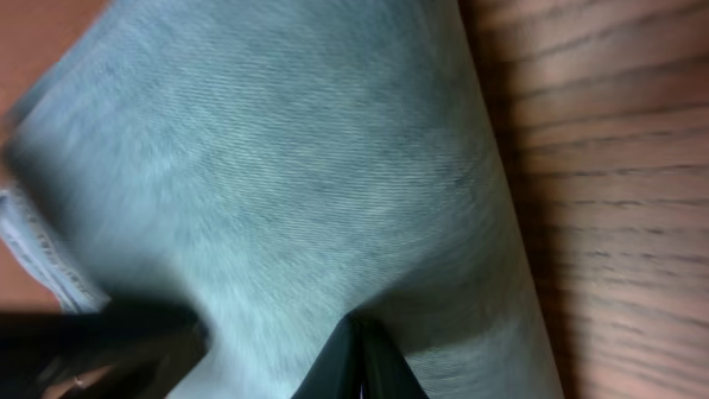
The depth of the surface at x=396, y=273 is 109 millimetres.
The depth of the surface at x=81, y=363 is 106 millimetres.
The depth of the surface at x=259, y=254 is 120 millimetres.
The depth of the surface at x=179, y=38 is 110 millimetres.
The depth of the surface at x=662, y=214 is 101 millimetres.
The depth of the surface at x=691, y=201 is 96 millimetres.
